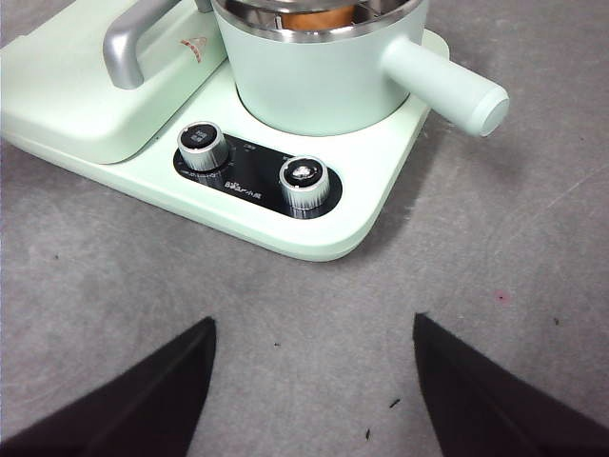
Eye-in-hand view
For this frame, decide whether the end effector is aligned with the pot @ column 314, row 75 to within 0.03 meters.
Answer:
no
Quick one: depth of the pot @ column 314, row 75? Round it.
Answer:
0.29 meters
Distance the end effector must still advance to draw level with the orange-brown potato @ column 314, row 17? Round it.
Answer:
0.19 meters
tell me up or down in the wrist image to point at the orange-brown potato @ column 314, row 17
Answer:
up
